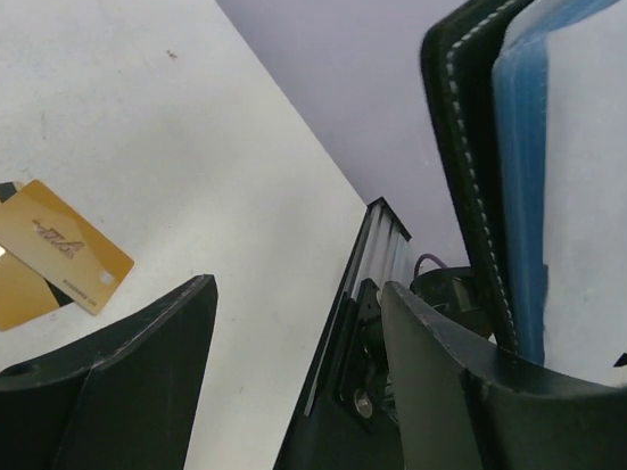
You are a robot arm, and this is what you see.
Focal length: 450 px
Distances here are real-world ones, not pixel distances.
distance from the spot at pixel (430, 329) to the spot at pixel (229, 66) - 532 mm
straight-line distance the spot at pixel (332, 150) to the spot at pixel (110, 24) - 386 mm
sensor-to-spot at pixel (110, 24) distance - 416 mm
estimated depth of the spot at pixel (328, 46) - 643 mm
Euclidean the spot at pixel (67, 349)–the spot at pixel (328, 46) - 633 mm
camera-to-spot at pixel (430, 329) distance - 99 mm
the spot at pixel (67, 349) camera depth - 87 mm
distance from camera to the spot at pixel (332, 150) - 727 mm
